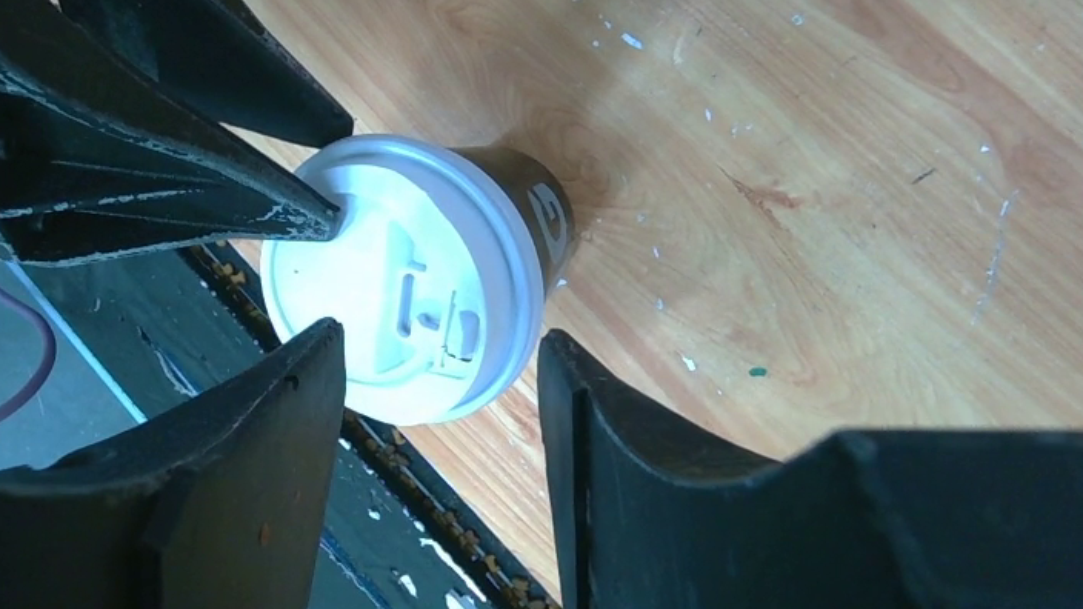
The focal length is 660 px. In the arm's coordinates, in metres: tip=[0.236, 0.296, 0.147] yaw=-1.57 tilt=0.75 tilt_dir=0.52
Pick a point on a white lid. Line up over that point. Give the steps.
White lid: pixel (425, 277)
Going straight down, the gripper lands at: (494, 296)
Gap right in the picture ≈ -0.020 m
Gap up in the picture ≈ 0.003 m
Picture right, in the arm's axes = (cos(yaw), sin(yaw)) = (cos(-1.57), sin(-1.57)) = (0.001, -1.000)
Picture up, in the arm's axes = (-sin(yaw), cos(yaw)) = (1.000, 0.001)
Move = gap right × picture right + gap up × picture up = -0.020 × (0.001, -1.000) + 0.003 × (1.000, 0.001) = (0.003, 0.020) m
Goal = tip + move = (0.236, 0.296) + (0.003, 0.020) = (0.239, 0.316) m
Distance to move = √(0.003² + 0.020²) = 0.02022 m
Already lined up (within 0.02 m)? 0.02022 ≥ 0.02, so no
